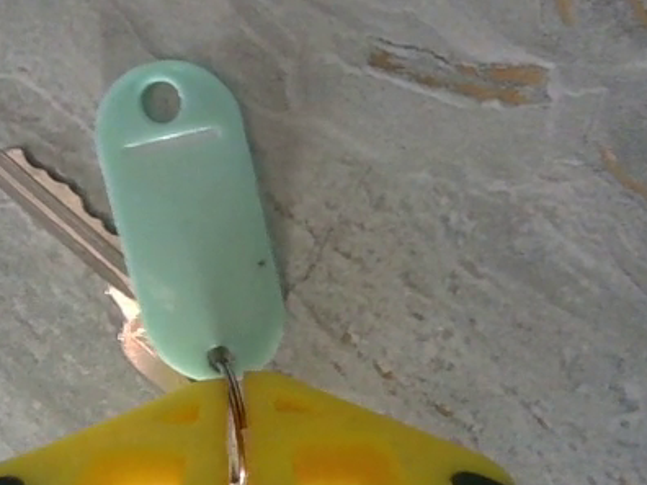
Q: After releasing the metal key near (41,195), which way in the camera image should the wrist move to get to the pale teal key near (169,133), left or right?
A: right
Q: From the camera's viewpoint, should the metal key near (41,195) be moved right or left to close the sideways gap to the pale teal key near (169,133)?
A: right
